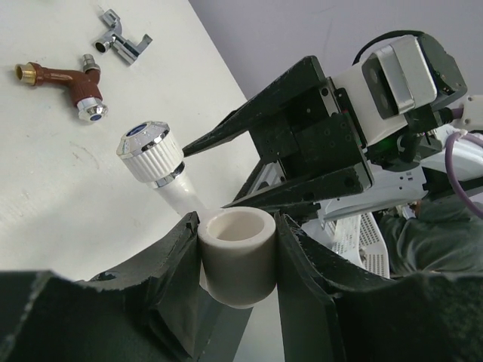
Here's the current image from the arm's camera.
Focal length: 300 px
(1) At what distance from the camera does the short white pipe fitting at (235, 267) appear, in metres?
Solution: ~0.114 metres.
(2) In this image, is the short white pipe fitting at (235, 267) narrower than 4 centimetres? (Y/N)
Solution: Y.
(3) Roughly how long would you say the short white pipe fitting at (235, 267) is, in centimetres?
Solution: ~4.3 centimetres.
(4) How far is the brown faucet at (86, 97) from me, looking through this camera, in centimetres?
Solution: ~38.1 centimetres.
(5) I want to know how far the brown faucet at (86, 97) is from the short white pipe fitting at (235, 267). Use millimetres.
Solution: ~364 millimetres.
